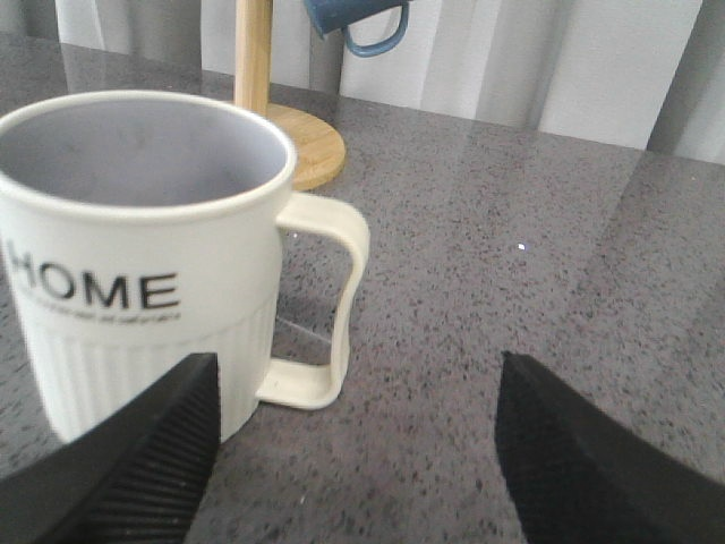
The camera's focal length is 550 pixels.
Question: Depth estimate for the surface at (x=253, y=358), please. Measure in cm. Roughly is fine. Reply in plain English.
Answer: Roughly 18 cm from the viewpoint.

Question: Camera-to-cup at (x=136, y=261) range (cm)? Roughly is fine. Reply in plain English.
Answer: I'd say 13 cm.

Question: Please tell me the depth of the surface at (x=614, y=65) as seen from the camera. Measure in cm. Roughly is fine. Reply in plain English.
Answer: Depth: 45 cm.

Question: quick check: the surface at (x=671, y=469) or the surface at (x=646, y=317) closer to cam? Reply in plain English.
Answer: Going with the surface at (x=671, y=469).

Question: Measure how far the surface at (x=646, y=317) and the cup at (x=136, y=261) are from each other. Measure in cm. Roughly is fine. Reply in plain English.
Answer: Looks like 25 cm.

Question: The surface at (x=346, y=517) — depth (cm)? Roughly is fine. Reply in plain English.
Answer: Approximately 18 cm.

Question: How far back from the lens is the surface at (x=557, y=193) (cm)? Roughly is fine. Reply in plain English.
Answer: Its depth is about 39 cm.

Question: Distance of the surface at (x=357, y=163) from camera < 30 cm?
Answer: no

